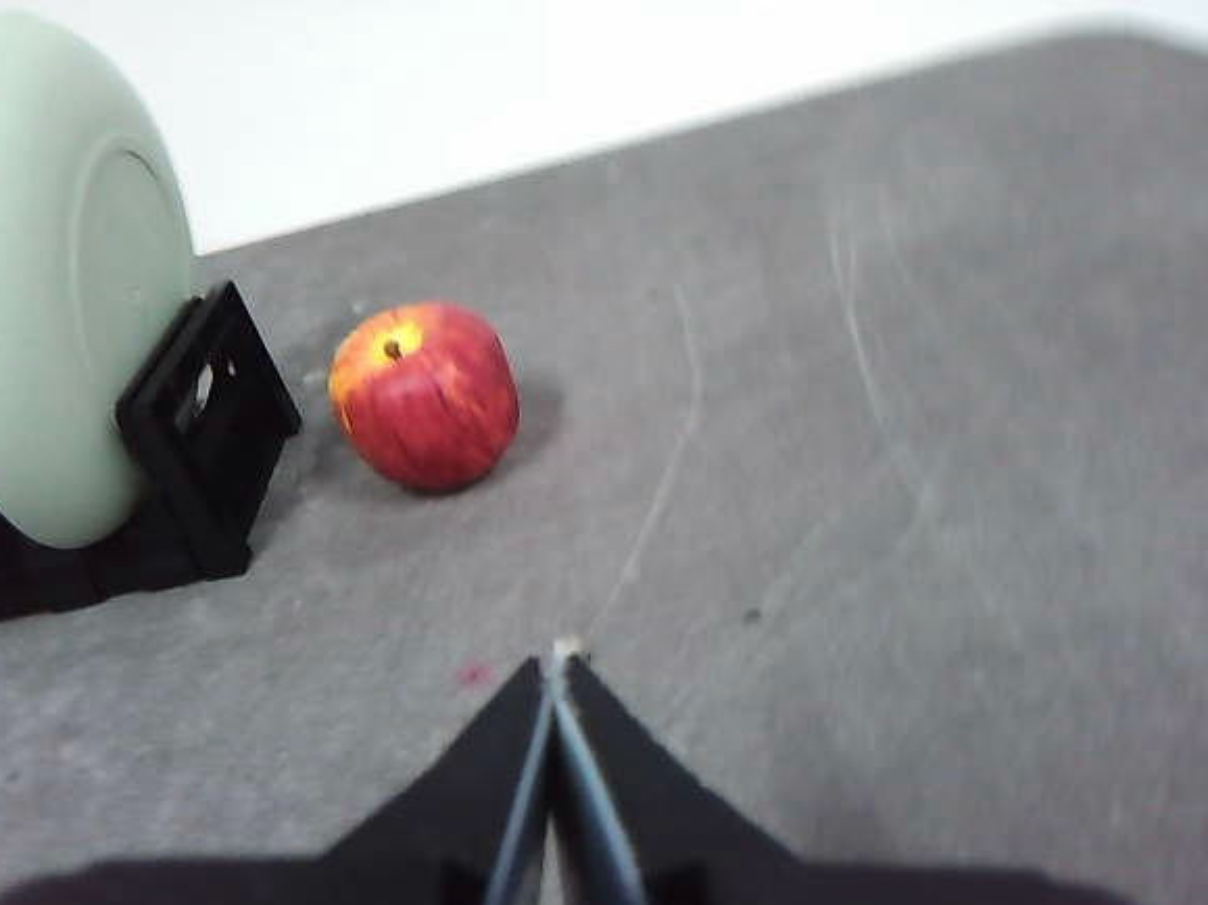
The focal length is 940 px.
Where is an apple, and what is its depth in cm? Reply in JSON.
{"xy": [426, 395], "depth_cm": 34.5}
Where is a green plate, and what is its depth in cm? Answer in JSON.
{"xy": [51, 272], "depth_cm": 30.2}
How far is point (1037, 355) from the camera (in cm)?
35.6
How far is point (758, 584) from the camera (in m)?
0.297
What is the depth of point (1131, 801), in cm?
21.3
